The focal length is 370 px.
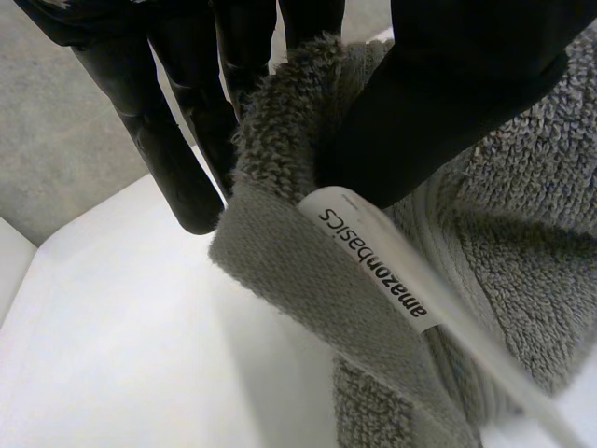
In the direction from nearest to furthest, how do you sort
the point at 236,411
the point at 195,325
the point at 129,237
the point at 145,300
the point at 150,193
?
the point at 236,411
the point at 195,325
the point at 145,300
the point at 129,237
the point at 150,193

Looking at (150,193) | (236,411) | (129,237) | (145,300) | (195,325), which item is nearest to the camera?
(236,411)

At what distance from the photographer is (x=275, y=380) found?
0.22 meters

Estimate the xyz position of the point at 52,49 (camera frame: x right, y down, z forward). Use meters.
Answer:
(-0.360, -0.259, 0.530)

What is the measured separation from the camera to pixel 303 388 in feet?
0.68

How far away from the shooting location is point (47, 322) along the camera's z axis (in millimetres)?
403

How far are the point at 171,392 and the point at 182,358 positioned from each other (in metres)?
0.03

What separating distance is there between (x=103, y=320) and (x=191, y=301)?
10.9 cm

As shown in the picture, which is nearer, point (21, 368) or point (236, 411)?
point (236, 411)

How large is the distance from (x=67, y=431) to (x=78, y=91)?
0.50 metres

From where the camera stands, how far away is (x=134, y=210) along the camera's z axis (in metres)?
0.54

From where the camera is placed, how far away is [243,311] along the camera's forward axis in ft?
0.91

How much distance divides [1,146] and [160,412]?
547 millimetres

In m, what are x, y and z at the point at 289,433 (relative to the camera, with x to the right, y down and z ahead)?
(-0.005, 0.108, 0.190)

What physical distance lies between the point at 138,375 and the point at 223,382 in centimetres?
8.3

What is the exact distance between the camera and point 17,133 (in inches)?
22.00

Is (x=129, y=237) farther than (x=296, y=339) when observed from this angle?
Yes

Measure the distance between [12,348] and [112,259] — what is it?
0.443 ft

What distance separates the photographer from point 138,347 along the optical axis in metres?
0.30

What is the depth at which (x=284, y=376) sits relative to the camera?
8.64 inches

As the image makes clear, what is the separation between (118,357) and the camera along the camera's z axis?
0.30 meters

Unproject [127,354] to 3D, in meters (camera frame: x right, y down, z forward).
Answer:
(-0.141, 0.104, 0.298)

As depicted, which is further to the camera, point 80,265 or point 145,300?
point 80,265
